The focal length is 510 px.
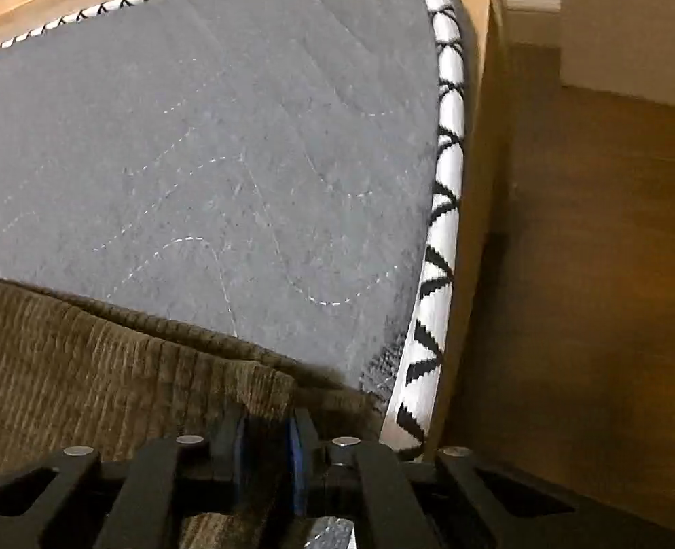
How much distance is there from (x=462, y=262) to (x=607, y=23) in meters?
0.573

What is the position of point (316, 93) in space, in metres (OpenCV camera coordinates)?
(-0.009, -0.095, 0.256)

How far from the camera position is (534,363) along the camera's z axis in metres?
0.529

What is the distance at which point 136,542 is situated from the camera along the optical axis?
2.26 inches

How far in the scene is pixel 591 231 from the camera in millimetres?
581

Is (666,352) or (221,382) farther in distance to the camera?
(666,352)

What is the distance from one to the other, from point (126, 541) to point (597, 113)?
0.779 meters

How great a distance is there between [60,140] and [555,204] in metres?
0.560

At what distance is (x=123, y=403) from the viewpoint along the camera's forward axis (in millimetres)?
172

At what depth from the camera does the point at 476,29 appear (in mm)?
293

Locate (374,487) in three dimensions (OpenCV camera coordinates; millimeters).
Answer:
(7, 35, 78)

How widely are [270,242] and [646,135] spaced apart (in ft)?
2.156

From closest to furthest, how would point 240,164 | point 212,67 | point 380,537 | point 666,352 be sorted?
point 380,537 < point 240,164 < point 212,67 < point 666,352

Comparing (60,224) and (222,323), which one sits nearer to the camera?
(222,323)

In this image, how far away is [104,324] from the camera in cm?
18.7

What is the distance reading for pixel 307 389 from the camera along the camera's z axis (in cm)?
17.3

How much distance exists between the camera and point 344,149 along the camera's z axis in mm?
232

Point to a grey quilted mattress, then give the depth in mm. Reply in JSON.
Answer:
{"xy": [139, 168], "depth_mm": 268}
